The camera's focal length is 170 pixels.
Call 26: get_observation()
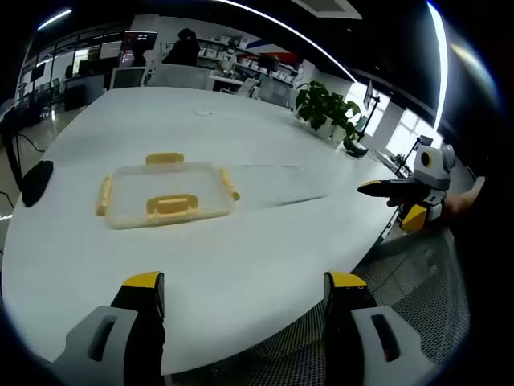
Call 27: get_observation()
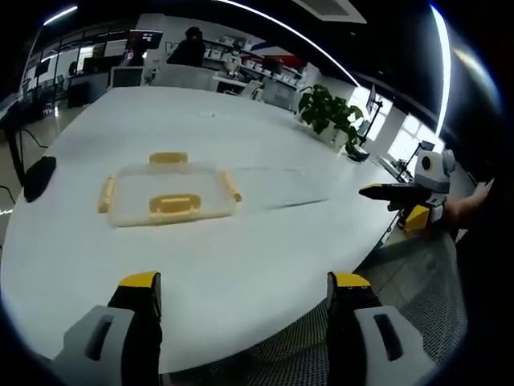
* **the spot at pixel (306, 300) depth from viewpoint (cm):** 16
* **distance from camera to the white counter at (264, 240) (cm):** 21
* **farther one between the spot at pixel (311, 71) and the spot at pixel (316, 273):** spot at pixel (311, 71)
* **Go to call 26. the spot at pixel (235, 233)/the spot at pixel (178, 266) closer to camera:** spot at pixel (178, 266)
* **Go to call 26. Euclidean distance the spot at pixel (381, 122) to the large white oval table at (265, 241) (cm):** 580
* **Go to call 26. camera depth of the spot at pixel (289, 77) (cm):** 492
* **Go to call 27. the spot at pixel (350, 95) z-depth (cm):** 448
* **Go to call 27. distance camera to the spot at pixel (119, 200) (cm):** 17
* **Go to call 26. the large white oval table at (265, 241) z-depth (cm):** 21
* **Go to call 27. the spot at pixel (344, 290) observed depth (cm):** 8
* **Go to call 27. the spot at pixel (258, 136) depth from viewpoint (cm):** 51
